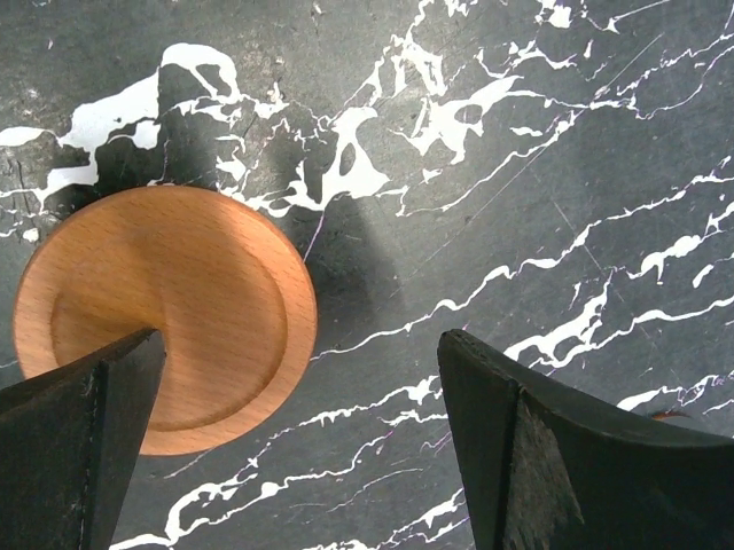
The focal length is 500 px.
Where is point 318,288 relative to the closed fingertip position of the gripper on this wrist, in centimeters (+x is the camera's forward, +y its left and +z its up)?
(1.9, -0.4, 1.5)

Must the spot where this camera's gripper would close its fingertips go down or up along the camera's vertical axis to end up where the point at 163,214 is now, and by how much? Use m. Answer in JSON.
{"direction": "up", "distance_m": 0.036}

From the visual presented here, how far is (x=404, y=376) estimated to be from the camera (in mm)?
190

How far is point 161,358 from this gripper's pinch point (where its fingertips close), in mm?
42

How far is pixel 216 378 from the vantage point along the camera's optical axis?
15.8 centimetres

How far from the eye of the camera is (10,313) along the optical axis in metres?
0.14

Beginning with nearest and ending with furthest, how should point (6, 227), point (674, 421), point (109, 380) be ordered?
point (109, 380) < point (6, 227) < point (674, 421)

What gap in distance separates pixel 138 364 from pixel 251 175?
6.3 centimetres

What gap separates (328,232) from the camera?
16.1 centimetres

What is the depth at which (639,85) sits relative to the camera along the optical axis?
0.595ft

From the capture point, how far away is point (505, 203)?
0.18 m

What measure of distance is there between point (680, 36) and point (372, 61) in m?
0.11

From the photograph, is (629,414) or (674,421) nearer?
(629,414)

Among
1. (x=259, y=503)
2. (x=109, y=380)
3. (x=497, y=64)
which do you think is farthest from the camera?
(x=259, y=503)

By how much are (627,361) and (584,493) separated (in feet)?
0.57

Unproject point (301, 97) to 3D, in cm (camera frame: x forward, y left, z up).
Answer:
(14.5, 2.0, 5.2)

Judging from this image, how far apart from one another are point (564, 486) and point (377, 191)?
0.11m

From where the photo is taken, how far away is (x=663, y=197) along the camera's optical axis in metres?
0.20

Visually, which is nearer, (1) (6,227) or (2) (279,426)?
(1) (6,227)

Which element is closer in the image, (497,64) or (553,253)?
(497,64)

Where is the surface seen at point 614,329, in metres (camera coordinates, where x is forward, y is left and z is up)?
(0.217, -0.103, -0.023)

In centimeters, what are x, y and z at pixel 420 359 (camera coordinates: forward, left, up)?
(19.0, -2.0, -3.2)

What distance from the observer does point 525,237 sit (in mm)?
187

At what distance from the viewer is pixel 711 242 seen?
0.715 feet

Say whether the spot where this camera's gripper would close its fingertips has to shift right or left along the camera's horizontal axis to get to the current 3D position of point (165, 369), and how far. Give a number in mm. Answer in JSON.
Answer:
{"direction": "left", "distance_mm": 43}

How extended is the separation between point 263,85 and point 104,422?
9.8 centimetres

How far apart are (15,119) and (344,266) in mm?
103
